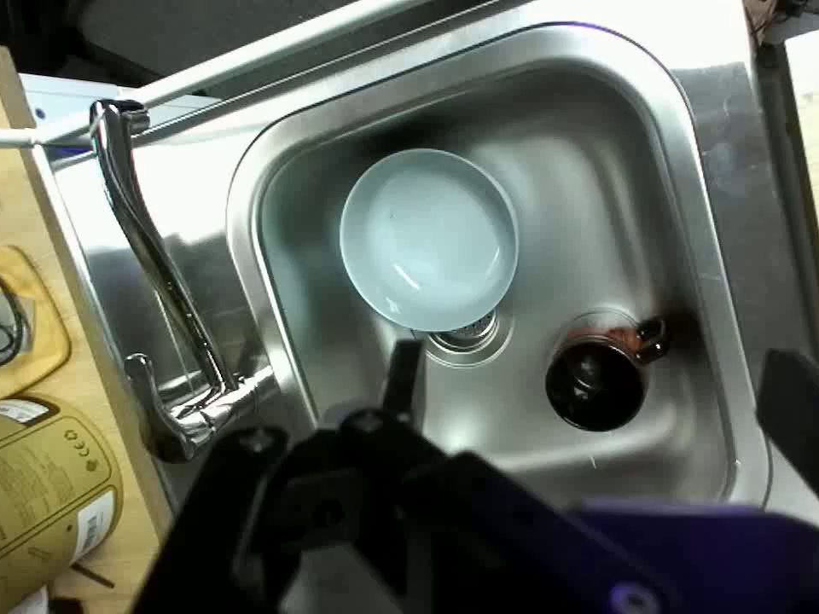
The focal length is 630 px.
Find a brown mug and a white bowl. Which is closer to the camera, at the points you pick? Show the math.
Brown mug: at (594, 389), depth ≈ 57.6 cm
White bowl: at (429, 239), depth ≈ 65.8 cm
Depths: 57.6 < 65.8
Answer: brown mug
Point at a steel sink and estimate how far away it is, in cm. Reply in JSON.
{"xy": [586, 161], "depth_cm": 60.7}
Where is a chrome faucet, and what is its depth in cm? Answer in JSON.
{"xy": [159, 265], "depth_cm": 46.5}
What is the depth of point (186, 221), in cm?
62.1
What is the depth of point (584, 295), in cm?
63.7
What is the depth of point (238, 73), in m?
0.541
